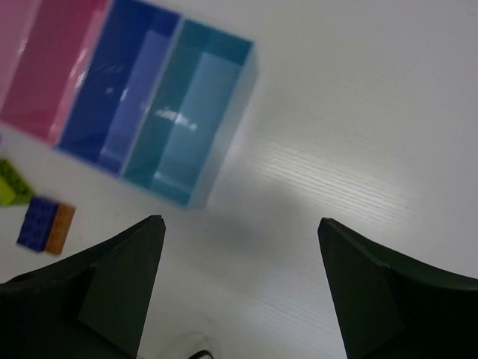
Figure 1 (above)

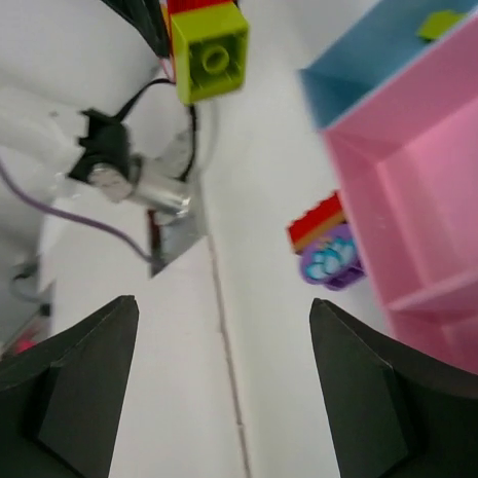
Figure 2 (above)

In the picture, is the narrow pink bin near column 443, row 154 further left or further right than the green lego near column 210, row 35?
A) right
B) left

A)

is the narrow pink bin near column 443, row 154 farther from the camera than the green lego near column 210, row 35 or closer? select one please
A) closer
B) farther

B)

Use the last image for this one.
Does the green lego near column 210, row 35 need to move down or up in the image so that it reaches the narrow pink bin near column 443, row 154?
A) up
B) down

B)

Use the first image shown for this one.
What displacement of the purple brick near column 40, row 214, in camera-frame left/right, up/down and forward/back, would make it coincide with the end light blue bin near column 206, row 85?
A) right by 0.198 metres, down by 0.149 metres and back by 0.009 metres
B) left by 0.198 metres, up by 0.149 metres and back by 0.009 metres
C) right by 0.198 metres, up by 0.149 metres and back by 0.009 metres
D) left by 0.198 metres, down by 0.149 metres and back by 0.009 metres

C)

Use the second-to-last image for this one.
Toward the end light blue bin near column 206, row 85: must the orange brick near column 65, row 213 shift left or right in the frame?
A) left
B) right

B)

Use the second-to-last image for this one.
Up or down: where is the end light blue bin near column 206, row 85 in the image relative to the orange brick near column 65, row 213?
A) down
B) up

B)

